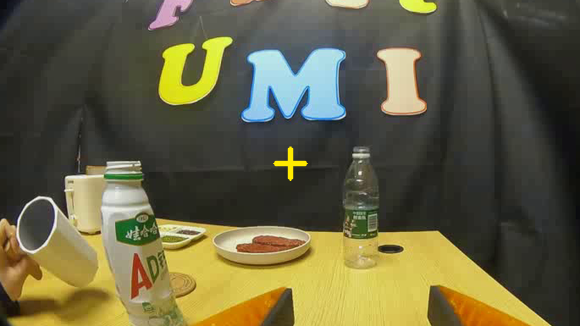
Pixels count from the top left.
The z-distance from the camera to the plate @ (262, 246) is 51 cm.
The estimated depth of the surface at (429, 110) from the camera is 81 cm.
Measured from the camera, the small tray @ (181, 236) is 57 cm away.
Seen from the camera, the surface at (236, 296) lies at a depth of 31 cm.
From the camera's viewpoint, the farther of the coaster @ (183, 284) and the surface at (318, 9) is the surface at (318, 9).
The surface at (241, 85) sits 91 cm from the camera.
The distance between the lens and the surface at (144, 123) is 95 cm.
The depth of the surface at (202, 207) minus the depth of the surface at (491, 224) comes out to 24 cm.
